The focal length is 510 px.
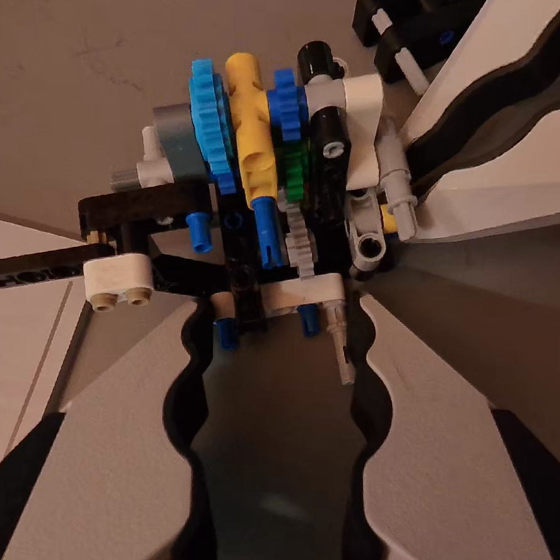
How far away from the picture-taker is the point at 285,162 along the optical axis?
0.402 feet

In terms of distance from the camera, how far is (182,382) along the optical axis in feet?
0.327

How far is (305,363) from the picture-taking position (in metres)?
0.147

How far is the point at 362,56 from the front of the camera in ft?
0.610

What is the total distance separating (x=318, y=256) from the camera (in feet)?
0.478
